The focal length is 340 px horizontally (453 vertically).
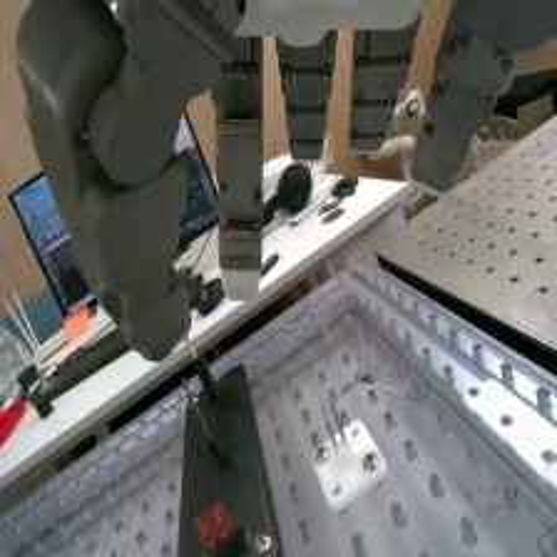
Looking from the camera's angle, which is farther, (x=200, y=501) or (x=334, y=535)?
(x=200, y=501)

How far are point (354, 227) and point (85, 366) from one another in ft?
2.336

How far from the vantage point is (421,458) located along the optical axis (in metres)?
0.200

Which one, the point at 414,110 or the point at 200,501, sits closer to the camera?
the point at 200,501

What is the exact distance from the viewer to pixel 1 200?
236.9 cm

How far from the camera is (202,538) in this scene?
20.7 cm

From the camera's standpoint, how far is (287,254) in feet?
2.603

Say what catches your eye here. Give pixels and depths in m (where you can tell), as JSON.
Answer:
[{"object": "small white plate", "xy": [354, 471], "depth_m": 0.207}, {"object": "thin looped wire", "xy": [331, 416]}, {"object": "long black plate", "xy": [230, 466], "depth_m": 0.262}]

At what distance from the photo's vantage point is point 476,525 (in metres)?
0.163

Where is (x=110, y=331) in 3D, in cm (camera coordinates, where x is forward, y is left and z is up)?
(104.6, 52.9, -12.7)

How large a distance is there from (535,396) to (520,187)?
0.808 ft

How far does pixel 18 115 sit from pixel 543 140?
2.924 meters

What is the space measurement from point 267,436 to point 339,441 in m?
0.073

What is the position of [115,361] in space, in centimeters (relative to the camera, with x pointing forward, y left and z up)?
(82.5, 40.5, -15.5)

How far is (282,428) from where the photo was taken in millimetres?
276

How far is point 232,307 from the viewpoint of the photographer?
721 mm

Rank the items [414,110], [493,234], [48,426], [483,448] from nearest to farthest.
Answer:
[483,448] < [493,234] < [48,426] < [414,110]

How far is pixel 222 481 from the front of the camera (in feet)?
0.834
